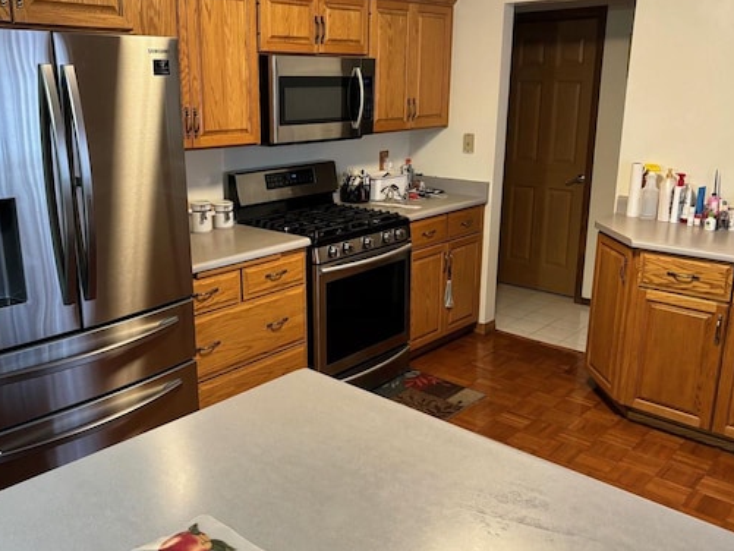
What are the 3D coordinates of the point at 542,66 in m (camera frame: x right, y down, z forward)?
(1.30, -1.55, 5.00)

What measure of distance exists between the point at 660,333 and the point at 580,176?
2.07m

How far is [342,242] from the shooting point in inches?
126

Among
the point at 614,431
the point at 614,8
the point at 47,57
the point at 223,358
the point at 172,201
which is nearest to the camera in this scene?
the point at 47,57

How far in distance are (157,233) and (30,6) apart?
787mm

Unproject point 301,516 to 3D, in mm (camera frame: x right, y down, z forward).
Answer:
(-102, 369, 1030)

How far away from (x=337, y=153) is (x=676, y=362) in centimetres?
215

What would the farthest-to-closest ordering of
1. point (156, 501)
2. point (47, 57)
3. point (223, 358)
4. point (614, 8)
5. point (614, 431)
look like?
point (614, 8)
point (614, 431)
point (223, 358)
point (47, 57)
point (156, 501)

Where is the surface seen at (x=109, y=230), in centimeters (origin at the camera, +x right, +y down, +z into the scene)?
(-82, -14, 207)

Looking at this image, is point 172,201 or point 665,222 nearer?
point 172,201

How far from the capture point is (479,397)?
11.8 feet

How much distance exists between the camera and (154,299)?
7.48 ft

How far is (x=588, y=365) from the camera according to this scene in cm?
372

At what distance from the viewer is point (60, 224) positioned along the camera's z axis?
1.90 meters

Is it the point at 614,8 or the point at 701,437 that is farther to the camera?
the point at 614,8

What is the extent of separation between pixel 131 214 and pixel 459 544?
5.17 ft

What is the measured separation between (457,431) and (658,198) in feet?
9.00

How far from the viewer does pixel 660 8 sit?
138 inches

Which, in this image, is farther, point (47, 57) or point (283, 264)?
point (283, 264)

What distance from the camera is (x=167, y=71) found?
85.0 inches

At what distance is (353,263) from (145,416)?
1.32m

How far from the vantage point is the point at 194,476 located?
113cm

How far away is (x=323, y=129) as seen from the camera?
11.2 ft
